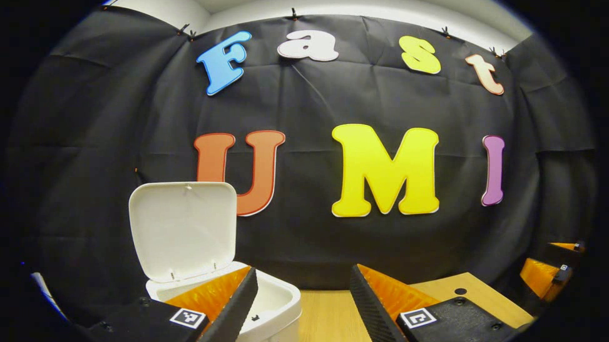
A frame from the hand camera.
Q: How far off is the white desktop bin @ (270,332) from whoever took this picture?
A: Roughly 17.5 cm from the viewpoint.
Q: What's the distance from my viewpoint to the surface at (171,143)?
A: About 59.6 cm.
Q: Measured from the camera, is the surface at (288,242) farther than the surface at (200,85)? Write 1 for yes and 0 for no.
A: 0
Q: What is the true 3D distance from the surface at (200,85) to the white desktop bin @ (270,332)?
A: Straight line: 86.1 cm.
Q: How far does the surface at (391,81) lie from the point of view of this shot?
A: Estimated at 59.1 cm.
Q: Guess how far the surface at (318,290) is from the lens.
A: 57.7 cm, roughly.
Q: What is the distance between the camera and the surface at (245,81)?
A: I'd estimate 63.0 cm.
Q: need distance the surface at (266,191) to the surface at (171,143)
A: Close to 40.9 cm.
